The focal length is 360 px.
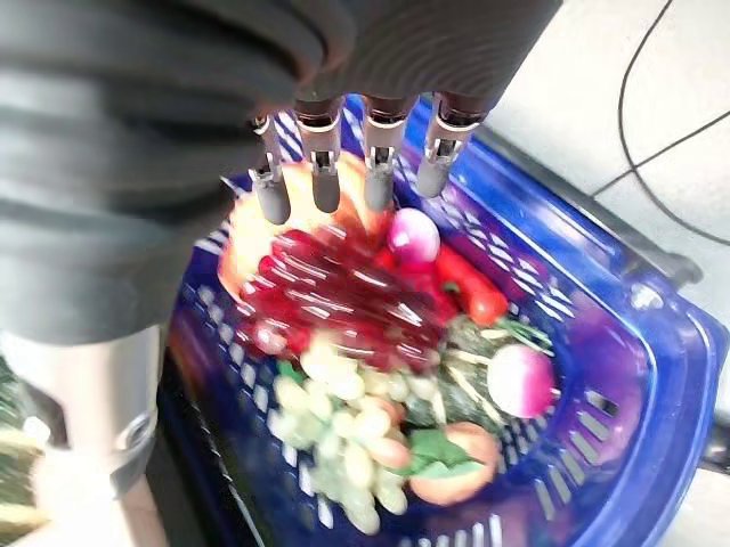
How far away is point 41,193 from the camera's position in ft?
0.143

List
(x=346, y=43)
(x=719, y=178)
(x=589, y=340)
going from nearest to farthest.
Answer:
1. (x=346, y=43)
2. (x=589, y=340)
3. (x=719, y=178)

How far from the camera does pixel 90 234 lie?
47mm

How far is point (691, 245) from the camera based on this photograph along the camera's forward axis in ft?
1.556

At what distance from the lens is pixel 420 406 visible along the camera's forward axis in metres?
0.317

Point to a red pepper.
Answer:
[470,287]

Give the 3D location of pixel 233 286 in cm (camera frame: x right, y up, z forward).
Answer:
(-11.1, 0.4, 34.9)

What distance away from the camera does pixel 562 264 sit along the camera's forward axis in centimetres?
23.0

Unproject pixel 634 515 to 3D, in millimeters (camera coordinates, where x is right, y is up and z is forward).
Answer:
(153, -121, 191)

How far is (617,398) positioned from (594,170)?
1.345 ft

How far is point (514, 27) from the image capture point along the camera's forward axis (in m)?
0.069

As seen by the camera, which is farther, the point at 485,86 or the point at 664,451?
the point at 664,451

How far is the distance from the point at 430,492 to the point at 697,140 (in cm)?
55.0

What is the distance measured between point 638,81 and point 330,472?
605mm

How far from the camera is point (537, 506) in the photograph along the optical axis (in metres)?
0.263

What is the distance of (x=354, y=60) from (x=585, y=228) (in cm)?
19.2

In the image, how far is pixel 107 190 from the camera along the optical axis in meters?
0.045

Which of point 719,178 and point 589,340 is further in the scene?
point 719,178
